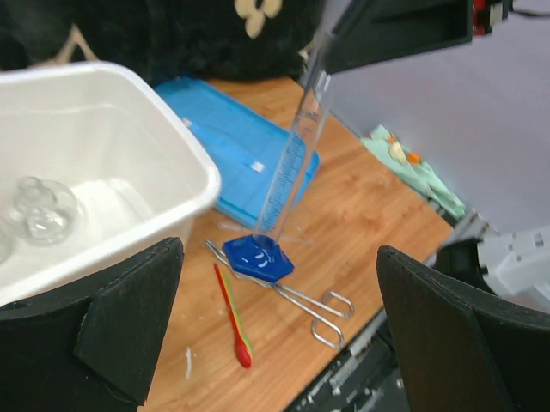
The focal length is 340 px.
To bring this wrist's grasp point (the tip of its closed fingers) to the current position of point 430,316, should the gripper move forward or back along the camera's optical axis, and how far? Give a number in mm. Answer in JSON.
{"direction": "back", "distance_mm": 53}

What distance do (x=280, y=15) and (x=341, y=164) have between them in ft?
1.03

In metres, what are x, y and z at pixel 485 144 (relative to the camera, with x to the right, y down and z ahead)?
(0.406, -0.127, 0.655)

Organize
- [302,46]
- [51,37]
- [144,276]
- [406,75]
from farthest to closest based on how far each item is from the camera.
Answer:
[302,46] > [406,75] > [51,37] > [144,276]

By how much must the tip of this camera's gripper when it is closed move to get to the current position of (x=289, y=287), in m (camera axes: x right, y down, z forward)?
(0.014, 0.095, 0.336)

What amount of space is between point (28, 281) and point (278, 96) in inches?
25.04

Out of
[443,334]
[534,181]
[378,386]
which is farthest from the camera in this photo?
[534,181]

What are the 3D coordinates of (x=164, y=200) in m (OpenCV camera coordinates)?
(-0.154, -0.012, 0.448)

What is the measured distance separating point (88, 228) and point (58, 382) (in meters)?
0.43

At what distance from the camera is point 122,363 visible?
0.318 ft

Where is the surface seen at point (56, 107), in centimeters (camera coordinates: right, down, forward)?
(-25.4, -11.5, 37.6)

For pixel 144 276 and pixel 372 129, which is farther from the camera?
pixel 372 129

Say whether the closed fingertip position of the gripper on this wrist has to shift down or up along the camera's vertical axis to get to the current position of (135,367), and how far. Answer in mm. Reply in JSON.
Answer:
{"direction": "down", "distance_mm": 32}

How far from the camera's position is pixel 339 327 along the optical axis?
1.557 feet

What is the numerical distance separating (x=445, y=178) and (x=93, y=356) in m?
0.79

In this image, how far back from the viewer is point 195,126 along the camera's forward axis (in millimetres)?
609

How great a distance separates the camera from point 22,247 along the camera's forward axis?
1.344ft

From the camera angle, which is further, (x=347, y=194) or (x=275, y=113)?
(x=275, y=113)

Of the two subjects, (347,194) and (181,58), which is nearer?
(181,58)

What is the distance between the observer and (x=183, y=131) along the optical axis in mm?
358

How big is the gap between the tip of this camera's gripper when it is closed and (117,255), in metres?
0.18

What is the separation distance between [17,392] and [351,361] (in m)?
0.45

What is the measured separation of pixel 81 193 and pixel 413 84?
65.6 centimetres

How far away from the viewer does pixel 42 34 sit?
470 millimetres

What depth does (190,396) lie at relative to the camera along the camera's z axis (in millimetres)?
372

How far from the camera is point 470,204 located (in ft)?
2.39

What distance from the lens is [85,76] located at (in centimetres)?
37.3
